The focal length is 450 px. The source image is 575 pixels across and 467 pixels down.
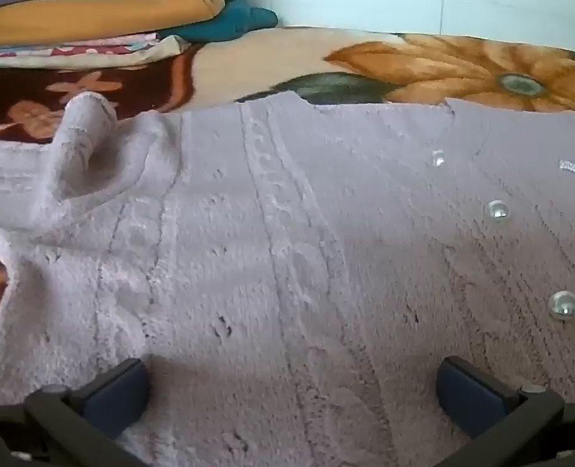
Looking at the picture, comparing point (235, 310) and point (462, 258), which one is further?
point (462, 258)

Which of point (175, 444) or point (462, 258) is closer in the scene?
point (175, 444)

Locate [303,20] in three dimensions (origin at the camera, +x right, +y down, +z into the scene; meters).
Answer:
(0.029, -0.413, 0.801)

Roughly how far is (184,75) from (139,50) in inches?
4.08

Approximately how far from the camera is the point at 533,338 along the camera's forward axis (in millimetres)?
145

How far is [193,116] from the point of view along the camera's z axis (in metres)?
0.347

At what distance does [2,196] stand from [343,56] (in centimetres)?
47.0

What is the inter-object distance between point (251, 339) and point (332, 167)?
0.476ft

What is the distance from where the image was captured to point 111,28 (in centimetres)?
54.7

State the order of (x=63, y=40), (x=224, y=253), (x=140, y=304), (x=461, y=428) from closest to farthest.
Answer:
(x=461, y=428) < (x=140, y=304) < (x=224, y=253) < (x=63, y=40)

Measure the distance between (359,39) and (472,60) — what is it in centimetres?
17.2

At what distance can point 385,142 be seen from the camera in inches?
11.82

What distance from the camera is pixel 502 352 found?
0.141 metres

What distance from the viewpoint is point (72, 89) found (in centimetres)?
50.6

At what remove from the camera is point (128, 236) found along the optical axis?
0.683ft

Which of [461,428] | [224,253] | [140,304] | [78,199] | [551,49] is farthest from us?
[551,49]

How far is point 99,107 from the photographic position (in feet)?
0.967

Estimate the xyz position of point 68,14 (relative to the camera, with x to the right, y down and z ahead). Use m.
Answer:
(-0.314, -0.320, 0.536)

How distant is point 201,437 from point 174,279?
7.4 cm

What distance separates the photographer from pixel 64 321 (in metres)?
0.155

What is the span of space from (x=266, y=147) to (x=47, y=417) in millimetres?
246

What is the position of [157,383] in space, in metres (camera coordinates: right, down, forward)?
(-0.043, 0.048, 0.136)

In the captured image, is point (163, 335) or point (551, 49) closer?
point (163, 335)
